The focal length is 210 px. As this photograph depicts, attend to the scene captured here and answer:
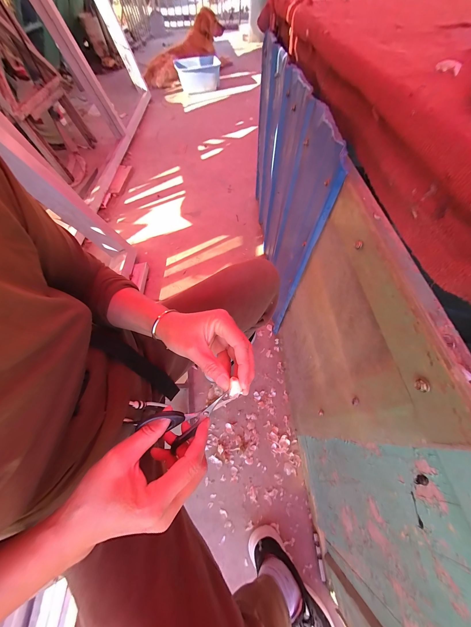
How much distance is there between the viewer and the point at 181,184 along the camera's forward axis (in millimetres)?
1401

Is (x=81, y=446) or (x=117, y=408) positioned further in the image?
(x=117, y=408)

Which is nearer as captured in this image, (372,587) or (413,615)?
(413,615)

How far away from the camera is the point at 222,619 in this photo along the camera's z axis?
0.782ft

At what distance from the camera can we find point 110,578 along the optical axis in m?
0.249

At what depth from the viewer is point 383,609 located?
31.6 cm

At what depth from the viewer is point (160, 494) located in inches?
7.34

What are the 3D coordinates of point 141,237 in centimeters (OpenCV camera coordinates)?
(-53.8, -43.6, 120.5)

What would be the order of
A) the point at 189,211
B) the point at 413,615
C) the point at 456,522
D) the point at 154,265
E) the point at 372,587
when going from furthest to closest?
1. the point at 189,211
2. the point at 154,265
3. the point at 372,587
4. the point at 413,615
5. the point at 456,522

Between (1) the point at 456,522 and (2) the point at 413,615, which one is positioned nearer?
(1) the point at 456,522

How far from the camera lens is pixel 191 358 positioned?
25.2 cm

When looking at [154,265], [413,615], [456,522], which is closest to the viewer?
[456,522]

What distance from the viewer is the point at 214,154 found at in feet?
5.335

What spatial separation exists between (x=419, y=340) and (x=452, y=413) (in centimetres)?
6.5

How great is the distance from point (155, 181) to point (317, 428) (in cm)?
172.8

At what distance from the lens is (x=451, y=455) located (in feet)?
0.605

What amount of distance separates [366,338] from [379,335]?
30mm

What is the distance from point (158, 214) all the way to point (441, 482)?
1539 millimetres

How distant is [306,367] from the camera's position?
53.4 cm

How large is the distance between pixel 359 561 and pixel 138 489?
457 mm

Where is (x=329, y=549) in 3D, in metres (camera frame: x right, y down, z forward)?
(0.221, 0.557, 0.498)

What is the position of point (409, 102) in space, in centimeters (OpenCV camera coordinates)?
(17.6, -21.4, 21.3)

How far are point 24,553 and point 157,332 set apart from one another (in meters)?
0.222
